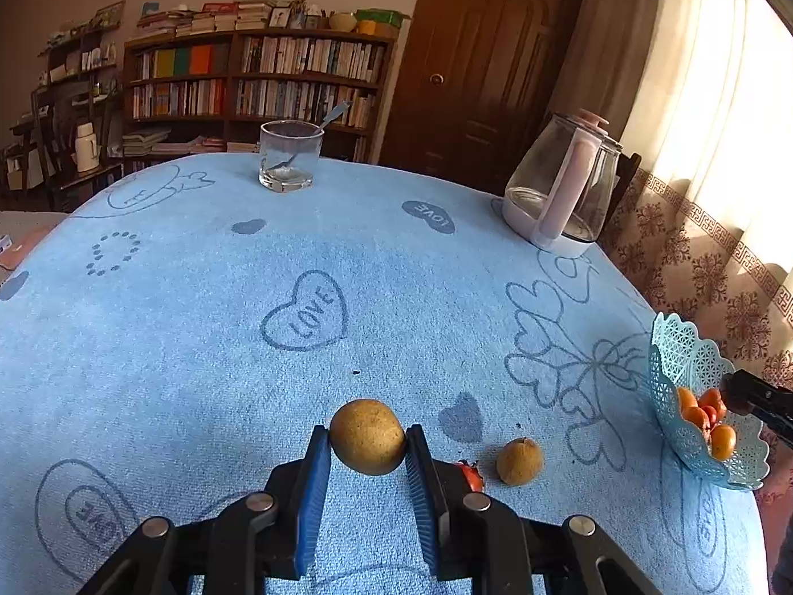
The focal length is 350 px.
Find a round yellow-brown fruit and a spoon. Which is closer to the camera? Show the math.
Round yellow-brown fruit: at (367, 436), depth ≈ 10.8 cm
Spoon: at (336, 113), depth ≈ 31.7 cm
Compare the depths: 10.8 < 31.7
Answer: round yellow-brown fruit
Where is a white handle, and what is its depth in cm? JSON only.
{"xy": [562, 197], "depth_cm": 32.7}
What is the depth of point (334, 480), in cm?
16.6
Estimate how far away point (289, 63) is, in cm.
134.5
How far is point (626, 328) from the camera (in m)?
0.328
